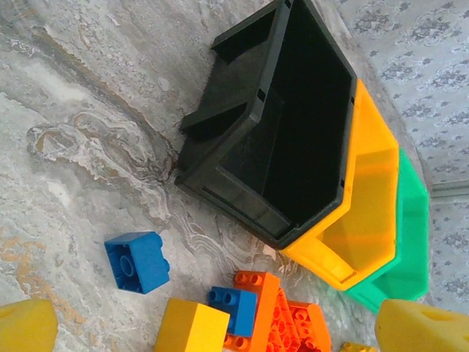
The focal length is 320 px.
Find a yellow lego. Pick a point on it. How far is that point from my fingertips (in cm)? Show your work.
Where the fingertips would meet: at (215, 317), depth ≈ 9.3 cm
Yellow lego: at (193, 329), depth ≈ 20.0 cm
Forward = object depth − fingertip depth = 20.0 − 9.3 = 10.7 cm
Right of the fingertips ≈ -1.2 cm
Down from the fingertips ≈ 4.8 cm
Total distance = √(forward² + right² + down²) = √(10.7² + (-1.2)² + 4.8²) = 11.8 cm
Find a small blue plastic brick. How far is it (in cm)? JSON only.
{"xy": [138, 264], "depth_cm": 17.9}
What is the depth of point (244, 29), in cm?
25.3
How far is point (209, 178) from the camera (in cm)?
20.9
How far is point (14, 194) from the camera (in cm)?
16.8
